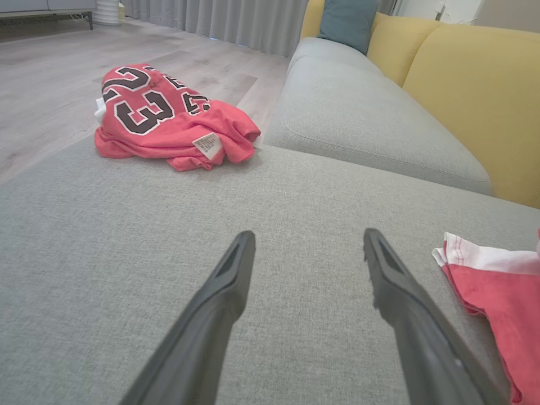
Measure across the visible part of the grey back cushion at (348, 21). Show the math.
Real size ≈ 44.0 cm
Endpoints: (322, 15), (371, 27)
Size in the image = sqrt((371 - 322)^2 + (27 - 15)^2) = 50 px
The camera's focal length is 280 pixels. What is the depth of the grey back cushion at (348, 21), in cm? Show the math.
Depth = focal length * real size / size in the image = 280 * 44.0 / 50 = 246.4 cm
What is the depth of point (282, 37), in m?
3.253
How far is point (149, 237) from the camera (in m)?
0.222
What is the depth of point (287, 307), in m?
0.199
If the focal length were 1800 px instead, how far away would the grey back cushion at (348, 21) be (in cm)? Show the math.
Depth = focal length * real size / size in the image = 1800 * 44.0 / 50 = 1584.0 cm
